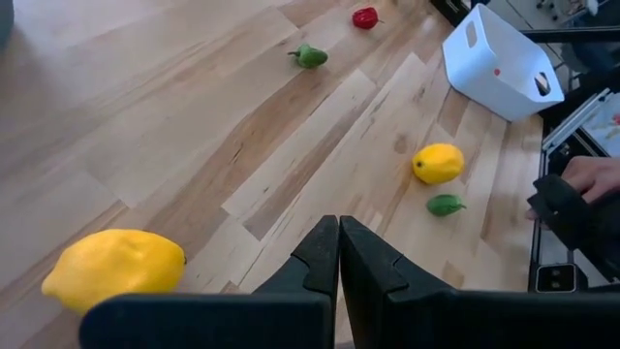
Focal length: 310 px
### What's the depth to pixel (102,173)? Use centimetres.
22.8

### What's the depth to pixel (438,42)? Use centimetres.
57.4

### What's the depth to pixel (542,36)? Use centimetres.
58.7

